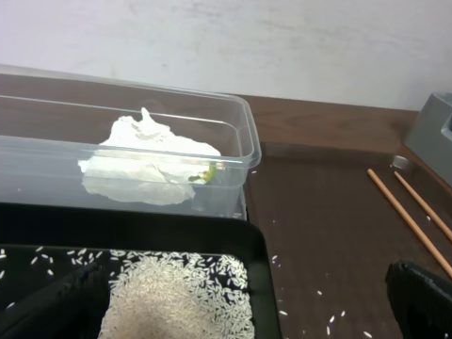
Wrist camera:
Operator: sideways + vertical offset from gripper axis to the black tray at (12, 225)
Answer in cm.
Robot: left: 19.2, down: 7.9
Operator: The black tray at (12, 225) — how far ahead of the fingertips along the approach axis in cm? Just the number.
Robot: 13.3
